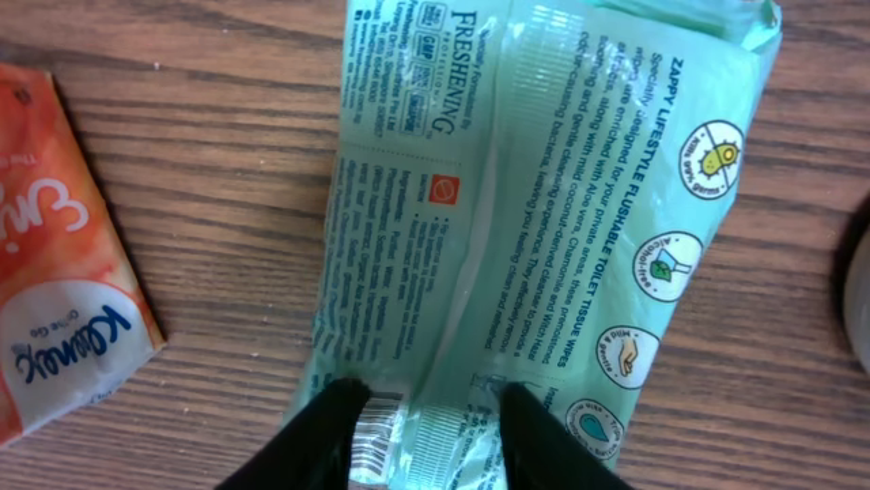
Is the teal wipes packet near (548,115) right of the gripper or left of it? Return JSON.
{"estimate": "right"}
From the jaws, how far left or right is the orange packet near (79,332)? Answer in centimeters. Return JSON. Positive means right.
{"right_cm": -7.9}
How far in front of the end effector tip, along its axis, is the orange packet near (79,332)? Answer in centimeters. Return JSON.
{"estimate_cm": 0.8}
